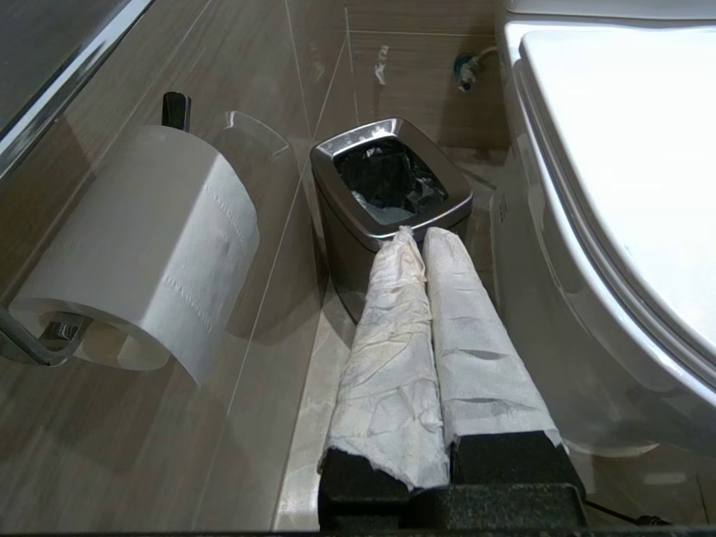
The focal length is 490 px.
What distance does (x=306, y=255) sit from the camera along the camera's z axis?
0.744 metres

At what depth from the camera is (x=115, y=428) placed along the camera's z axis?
311 millimetres

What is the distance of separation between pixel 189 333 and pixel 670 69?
1.900 feet

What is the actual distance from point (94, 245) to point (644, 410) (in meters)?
0.446

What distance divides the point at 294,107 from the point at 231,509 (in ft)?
1.588

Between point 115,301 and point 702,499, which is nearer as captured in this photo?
point 115,301

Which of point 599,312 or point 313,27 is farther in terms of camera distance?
point 313,27

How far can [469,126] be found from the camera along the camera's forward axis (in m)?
1.079

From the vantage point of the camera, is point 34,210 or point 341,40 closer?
point 34,210

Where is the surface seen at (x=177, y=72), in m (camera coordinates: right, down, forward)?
(-0.129, -0.140, 0.349)

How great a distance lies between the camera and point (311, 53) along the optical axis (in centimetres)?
70.0

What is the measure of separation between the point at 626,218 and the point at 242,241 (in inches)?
12.57

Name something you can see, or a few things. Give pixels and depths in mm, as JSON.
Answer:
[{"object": "wall-hung roll", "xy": [149, 246], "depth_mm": 202}, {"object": "bin", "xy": [388, 186], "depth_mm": 777}, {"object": "closed toilet lid", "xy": [680, 186], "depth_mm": 412}]

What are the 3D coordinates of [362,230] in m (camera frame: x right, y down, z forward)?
(0.004, -0.047, 0.604)

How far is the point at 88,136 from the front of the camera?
273mm

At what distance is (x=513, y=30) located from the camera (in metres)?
0.640

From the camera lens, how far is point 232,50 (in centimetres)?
43.5

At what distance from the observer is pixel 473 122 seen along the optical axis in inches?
42.14
